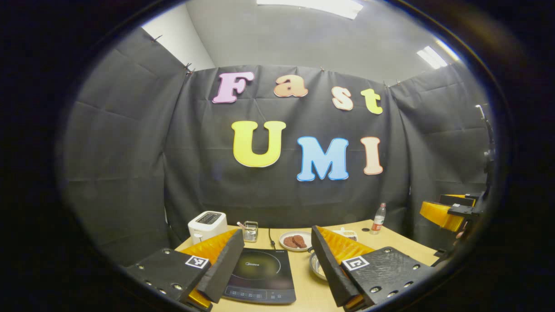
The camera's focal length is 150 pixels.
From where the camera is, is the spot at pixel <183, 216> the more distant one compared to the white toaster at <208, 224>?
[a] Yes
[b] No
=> [a] Yes
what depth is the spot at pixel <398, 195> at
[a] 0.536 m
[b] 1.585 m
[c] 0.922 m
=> [c] 0.922 m
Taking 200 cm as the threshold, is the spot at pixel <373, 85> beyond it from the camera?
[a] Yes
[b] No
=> [b] No
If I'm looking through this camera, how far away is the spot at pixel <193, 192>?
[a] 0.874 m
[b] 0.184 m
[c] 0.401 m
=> [a] 0.874 m
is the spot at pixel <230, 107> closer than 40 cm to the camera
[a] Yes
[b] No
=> [b] No
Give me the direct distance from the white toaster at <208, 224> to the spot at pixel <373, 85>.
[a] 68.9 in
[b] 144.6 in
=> [a] 68.9 in
